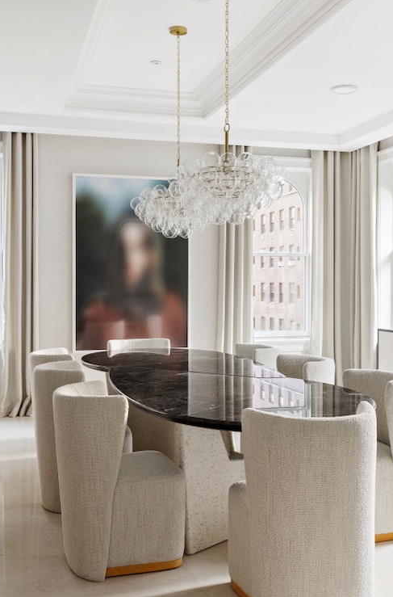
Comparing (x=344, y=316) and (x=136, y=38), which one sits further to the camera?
(x=344, y=316)

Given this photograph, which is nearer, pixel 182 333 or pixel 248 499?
pixel 248 499

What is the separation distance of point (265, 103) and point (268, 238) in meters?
1.97

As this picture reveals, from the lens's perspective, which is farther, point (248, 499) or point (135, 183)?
point (135, 183)

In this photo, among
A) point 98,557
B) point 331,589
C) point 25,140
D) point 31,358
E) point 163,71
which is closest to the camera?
point 331,589

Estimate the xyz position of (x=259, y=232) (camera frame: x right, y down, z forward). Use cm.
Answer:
(70, -73, 730)

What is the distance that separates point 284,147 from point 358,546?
524 cm

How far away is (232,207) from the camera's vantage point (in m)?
3.95

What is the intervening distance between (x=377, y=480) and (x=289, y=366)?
4.29 feet

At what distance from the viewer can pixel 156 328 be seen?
270 inches

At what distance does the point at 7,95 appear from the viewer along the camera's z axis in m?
5.40

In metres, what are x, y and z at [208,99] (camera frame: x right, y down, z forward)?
(0.11, -1.79, 5.96)

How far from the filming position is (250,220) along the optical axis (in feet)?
22.8

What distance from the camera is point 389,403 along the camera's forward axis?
3208mm

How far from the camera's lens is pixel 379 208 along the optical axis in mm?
6929

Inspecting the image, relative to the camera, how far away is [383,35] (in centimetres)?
408

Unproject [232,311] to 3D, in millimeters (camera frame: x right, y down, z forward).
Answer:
(371, 134, 6925)

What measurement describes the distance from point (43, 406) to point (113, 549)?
1037 millimetres

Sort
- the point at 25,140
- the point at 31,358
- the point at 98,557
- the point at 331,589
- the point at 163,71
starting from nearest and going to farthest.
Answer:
the point at 331,589, the point at 98,557, the point at 31,358, the point at 163,71, the point at 25,140

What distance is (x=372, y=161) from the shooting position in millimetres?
6872

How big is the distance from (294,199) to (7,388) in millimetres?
3663

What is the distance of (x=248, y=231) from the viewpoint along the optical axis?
276 inches

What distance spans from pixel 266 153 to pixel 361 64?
2.75m
